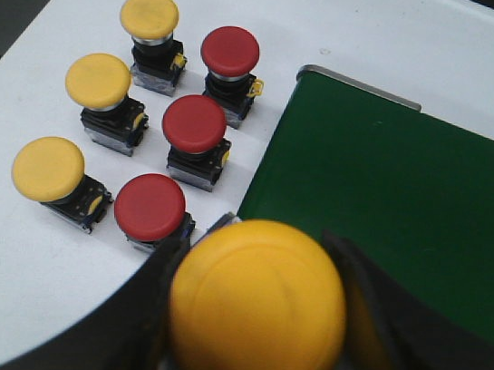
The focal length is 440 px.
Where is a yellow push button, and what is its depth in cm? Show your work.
Pixel: (150, 14)
Opposite edges: (120, 15), (178, 15)
Apparent size = 178 − 120 = 58 px
Real size ≈ 3.7 cm
Distance = focal length × real size / apparent size = 440 × 3.7 / 58 = 28.1 cm
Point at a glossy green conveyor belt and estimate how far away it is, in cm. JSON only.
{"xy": [438, 201], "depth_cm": 26.1}
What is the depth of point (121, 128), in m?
0.30
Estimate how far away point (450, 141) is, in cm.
27.7
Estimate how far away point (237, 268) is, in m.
0.09
